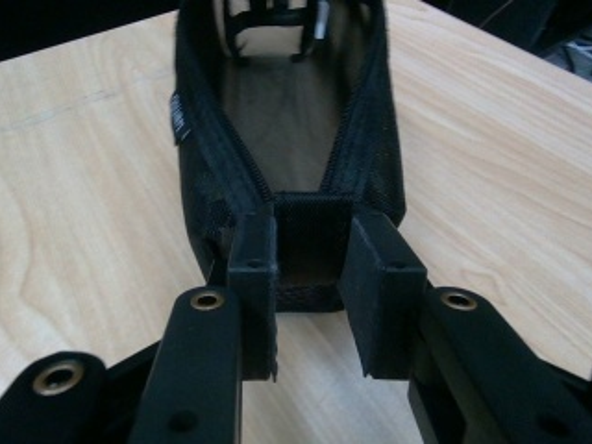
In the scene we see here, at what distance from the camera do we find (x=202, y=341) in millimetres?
61

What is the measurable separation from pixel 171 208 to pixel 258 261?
13.2cm

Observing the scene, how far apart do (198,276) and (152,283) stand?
0.02m

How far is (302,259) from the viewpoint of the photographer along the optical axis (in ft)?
0.34

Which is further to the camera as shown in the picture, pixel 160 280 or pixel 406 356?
pixel 160 280

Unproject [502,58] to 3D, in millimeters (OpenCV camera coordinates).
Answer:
(149, -119, 300)

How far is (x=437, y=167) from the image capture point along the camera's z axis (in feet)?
0.74

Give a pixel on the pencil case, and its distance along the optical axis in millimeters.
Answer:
(285, 139), 221 millimeters

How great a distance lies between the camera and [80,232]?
0.603ft

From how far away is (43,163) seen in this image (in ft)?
0.69

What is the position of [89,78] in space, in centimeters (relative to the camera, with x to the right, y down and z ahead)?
(-14.0, -9.7, 26.2)

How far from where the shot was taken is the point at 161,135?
9.00 inches

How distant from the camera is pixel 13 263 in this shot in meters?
0.17

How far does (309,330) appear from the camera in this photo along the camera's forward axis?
16.1 cm

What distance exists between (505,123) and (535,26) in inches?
53.69

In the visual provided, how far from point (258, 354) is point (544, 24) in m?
1.74

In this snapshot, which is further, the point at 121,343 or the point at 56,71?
the point at 56,71
